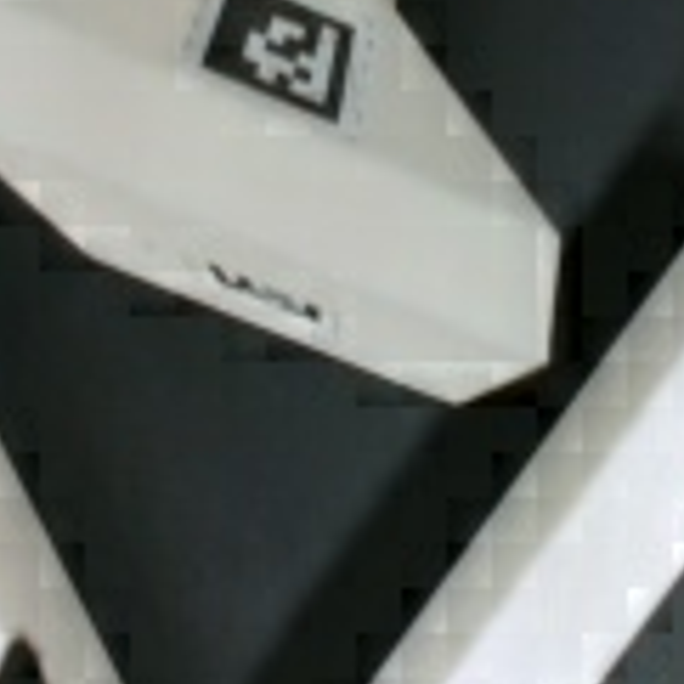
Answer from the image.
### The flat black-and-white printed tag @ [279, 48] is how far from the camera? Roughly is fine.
135 millimeters

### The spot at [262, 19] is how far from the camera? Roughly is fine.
139 millimeters

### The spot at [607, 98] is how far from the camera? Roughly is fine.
204 millimeters

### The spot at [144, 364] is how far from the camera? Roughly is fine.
213 millimeters

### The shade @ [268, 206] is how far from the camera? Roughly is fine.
124 millimeters

